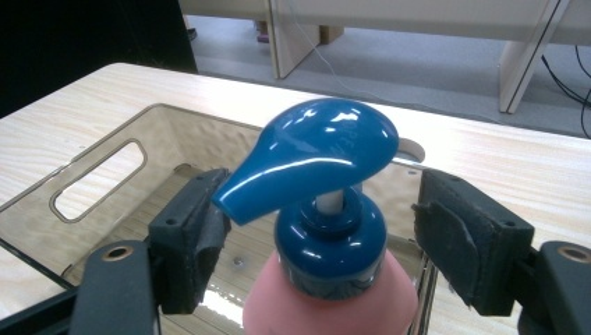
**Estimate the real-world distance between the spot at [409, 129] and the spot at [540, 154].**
12.9cm.

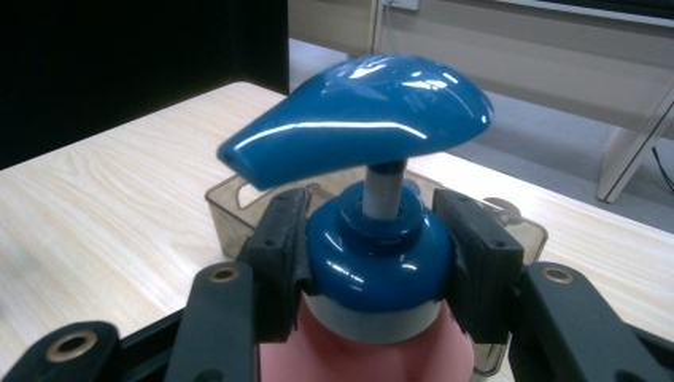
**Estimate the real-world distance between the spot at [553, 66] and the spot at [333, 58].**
171.7cm.

